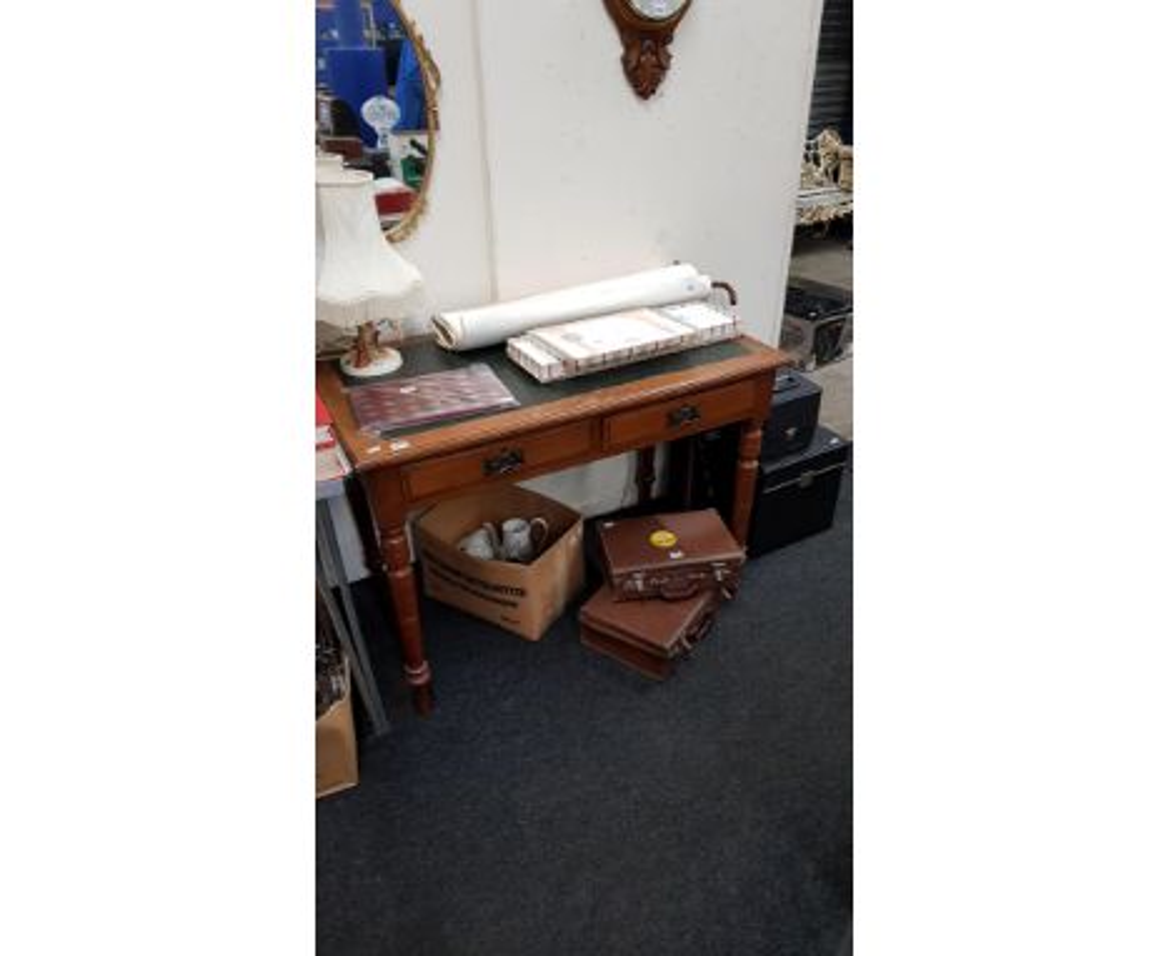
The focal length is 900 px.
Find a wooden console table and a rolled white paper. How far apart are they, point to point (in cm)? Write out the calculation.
Wooden console table: pixel (544, 444), depth ≈ 194.9 cm
Rolled white paper: pixel (569, 306), depth ≈ 220.6 cm
Offset across the image ≈ 34.9 cm
Depth offset = 220.6 - 194.9 = 25.7 cm
Total distance = √(offset across the image² + depth offset²) = √(34.9² + 25.7²) = 43.3 cm
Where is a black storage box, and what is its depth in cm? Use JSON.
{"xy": [799, 494], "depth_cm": 263.8}
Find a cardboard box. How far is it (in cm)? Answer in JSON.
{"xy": [504, 579], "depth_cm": 227.2}
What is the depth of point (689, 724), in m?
2.132
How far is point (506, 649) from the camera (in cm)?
234.2
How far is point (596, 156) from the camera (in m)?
2.270
